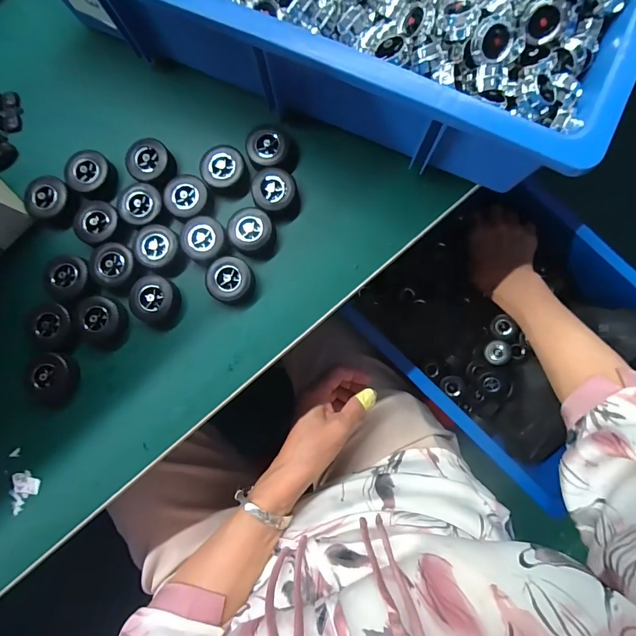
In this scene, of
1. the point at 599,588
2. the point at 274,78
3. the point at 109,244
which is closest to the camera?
the point at 599,588

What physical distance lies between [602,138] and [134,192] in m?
0.333

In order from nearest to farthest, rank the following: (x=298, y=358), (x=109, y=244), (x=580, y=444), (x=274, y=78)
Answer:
(x=274, y=78), (x=109, y=244), (x=580, y=444), (x=298, y=358)

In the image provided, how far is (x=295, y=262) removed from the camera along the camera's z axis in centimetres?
31.5

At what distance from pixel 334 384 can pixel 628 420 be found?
28.2 cm

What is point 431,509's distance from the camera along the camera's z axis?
1.266 ft

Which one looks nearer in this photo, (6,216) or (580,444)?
(6,216)

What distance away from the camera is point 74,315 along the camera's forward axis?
0.974 feet

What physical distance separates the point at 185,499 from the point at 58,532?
0.622ft

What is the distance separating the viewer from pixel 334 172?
0.319 meters

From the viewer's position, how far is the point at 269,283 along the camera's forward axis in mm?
311

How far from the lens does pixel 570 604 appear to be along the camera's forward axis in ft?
0.738

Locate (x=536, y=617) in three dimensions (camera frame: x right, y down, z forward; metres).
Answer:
(0.133, 0.182, 0.226)

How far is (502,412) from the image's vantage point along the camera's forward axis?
0.532 m

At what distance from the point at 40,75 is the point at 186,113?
0.132m

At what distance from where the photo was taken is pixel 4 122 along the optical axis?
329 mm

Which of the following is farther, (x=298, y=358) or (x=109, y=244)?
(x=298, y=358)

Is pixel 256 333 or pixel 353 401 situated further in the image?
pixel 353 401

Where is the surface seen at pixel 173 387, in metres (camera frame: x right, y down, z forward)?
(-0.118, 0.057, 0.304)

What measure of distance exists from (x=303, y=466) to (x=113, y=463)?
0.558 feet

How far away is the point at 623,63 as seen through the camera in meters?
0.225

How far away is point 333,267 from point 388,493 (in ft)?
0.820

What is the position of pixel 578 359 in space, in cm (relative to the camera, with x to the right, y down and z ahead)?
(27.4, 4.4, 39.0)
